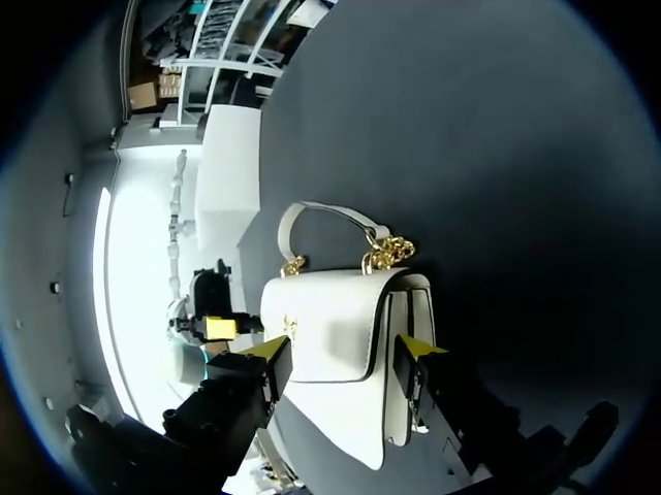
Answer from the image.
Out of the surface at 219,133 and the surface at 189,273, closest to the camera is the surface at 219,133.
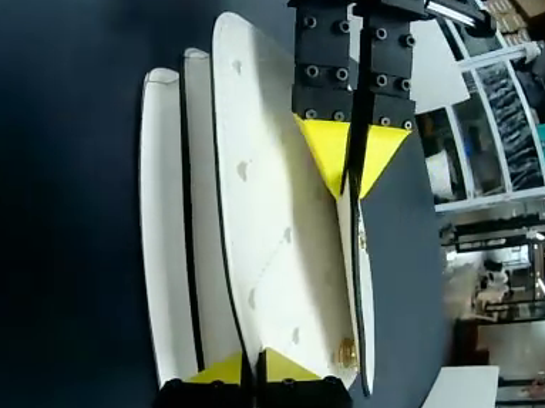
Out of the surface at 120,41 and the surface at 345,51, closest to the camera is the surface at 345,51.
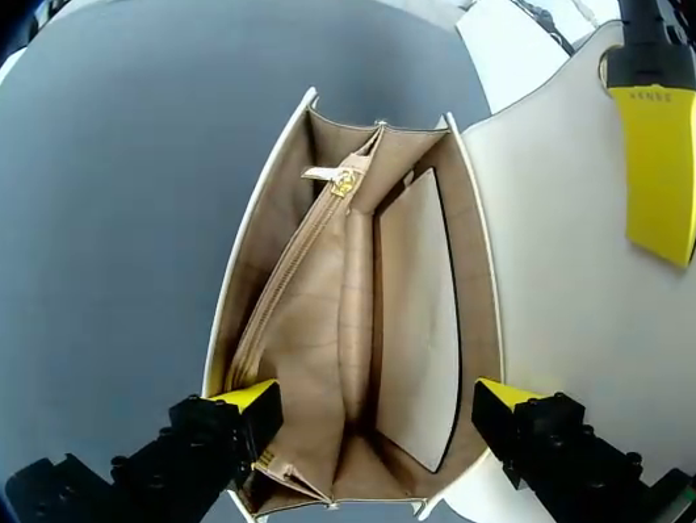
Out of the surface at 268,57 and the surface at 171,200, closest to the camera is the surface at 171,200.
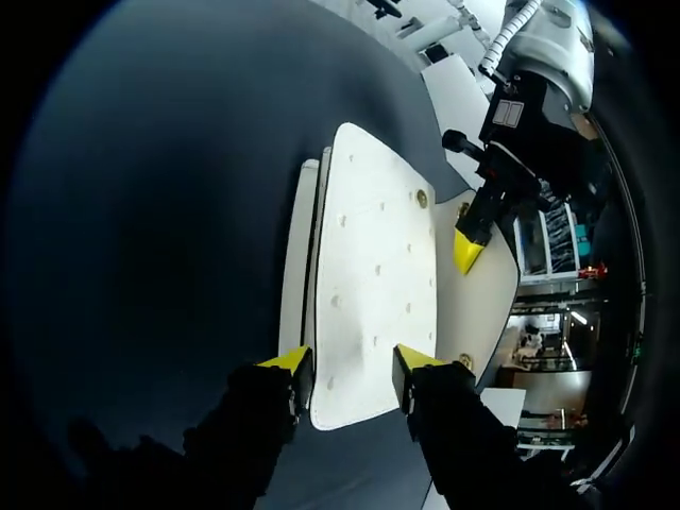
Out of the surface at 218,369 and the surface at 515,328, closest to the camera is the surface at 218,369.
